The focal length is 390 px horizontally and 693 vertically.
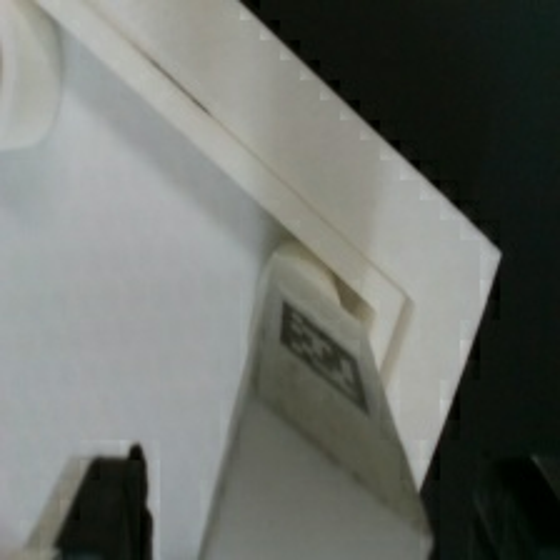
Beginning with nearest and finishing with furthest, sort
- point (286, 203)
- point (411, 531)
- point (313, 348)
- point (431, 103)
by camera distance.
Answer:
point (411, 531) → point (313, 348) → point (286, 203) → point (431, 103)

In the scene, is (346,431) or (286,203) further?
(286,203)

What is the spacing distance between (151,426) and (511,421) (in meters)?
0.145

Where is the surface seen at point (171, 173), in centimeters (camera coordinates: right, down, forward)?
(-4.2, -2.1, 14.8)

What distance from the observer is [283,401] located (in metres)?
0.065

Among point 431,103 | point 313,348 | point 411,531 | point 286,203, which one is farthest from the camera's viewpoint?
point 431,103

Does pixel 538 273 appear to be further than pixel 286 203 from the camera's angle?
Yes

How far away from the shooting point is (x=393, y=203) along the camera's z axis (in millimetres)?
123

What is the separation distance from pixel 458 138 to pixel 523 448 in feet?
0.254

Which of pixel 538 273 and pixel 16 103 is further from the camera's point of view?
pixel 538 273

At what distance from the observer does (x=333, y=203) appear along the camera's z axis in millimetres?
123

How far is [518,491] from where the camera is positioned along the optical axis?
0.073 meters

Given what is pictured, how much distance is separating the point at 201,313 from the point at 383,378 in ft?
0.230

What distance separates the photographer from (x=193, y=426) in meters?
0.159

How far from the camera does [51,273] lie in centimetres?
15.3

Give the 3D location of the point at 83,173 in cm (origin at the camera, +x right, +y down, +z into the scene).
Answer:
(-7.5, -2.1, 14.8)

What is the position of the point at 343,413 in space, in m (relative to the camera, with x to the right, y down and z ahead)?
(0.011, 0.015, 0.075)

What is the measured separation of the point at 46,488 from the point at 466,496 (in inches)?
6.84

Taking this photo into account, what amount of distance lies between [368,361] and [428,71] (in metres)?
0.073

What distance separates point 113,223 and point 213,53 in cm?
6.0

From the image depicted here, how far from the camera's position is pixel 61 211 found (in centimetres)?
15.0

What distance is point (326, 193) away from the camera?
12.3 cm

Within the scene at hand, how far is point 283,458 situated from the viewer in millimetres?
62
